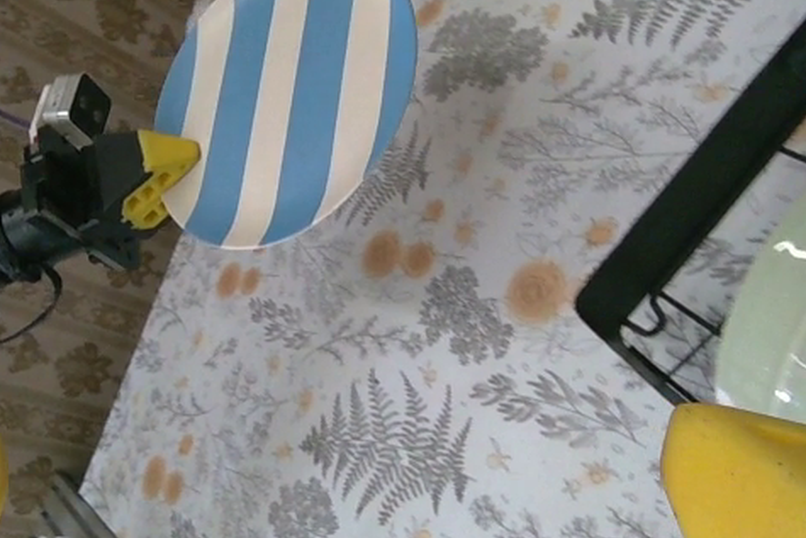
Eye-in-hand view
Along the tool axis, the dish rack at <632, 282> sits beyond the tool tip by 20.3cm.
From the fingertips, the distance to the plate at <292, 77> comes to 33.2cm.
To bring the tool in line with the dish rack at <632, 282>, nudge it right.
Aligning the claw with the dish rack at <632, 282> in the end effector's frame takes 15.1cm right and 10.7cm down.
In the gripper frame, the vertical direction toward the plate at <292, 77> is down.
